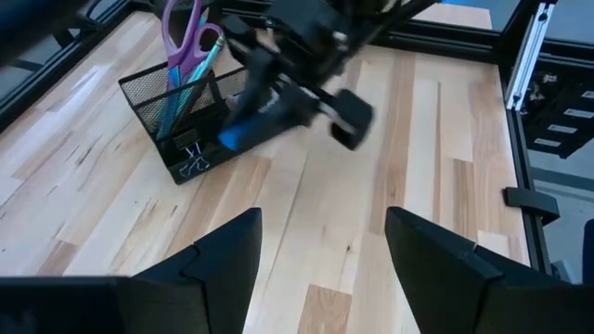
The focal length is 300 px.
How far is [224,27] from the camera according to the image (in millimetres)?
303

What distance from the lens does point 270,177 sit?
39.5cm

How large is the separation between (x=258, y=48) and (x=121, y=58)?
0.375m

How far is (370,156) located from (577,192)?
4.493 ft

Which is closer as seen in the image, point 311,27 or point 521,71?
point 311,27

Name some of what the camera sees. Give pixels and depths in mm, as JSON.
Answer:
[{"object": "organizer", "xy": [176, 110], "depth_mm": 367}]

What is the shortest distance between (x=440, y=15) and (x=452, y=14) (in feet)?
0.086

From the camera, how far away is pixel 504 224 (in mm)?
357

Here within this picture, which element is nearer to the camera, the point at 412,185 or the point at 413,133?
the point at 412,185

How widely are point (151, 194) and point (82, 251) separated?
96 mm

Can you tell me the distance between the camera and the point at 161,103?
1.133 feet

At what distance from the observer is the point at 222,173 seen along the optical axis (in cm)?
39.9

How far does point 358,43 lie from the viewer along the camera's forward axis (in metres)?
0.311

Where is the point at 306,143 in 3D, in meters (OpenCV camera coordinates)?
(0.011, -0.038, 0.427)

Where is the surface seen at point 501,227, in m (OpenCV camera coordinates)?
(0.241, 0.069, 0.354)

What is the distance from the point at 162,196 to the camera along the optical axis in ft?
1.245

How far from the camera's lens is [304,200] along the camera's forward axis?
37.6cm

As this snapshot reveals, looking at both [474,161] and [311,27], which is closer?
[311,27]
